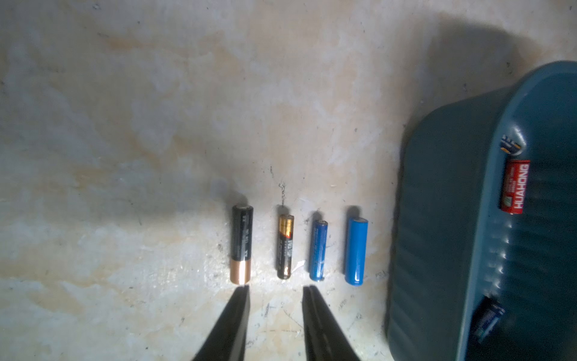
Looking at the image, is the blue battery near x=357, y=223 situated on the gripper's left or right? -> Confirmed: right.
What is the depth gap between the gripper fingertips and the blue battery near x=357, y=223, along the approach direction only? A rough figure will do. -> Around 6 centimetres forward.
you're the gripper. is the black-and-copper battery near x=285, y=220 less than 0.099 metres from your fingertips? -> Yes.
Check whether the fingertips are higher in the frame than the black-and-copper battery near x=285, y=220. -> No.
